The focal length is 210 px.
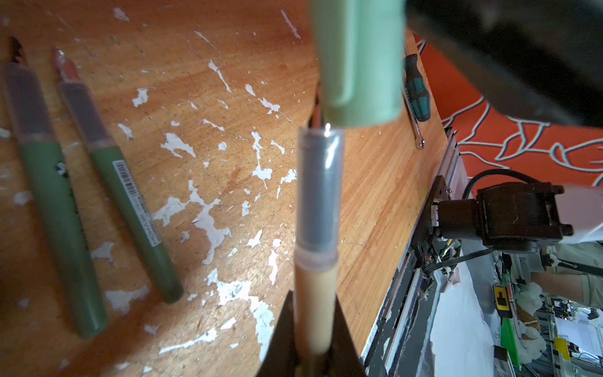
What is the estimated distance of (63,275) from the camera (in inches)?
3.52

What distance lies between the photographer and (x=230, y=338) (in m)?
0.14

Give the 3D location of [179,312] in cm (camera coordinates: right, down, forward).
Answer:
(-7.2, 6.9, 11.9)

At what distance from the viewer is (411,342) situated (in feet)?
0.92

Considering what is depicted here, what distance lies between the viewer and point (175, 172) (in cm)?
12.7

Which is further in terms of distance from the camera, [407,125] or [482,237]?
[407,125]

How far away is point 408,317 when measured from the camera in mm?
287

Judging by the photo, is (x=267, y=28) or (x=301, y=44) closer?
(x=267, y=28)

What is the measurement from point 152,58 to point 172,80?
0.046 ft

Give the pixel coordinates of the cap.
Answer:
(359, 62)

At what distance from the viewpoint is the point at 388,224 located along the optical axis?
0.28 m

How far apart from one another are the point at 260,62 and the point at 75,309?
7.10 inches

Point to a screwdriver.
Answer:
(416,94)

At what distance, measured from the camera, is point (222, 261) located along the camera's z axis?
5.42 inches

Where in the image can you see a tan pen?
(318, 202)

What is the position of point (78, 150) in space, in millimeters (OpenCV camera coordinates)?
(-110, -14, 101)

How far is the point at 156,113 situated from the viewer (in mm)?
125

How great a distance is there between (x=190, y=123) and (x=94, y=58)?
0.05 metres

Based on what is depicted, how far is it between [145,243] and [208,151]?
6.2 cm
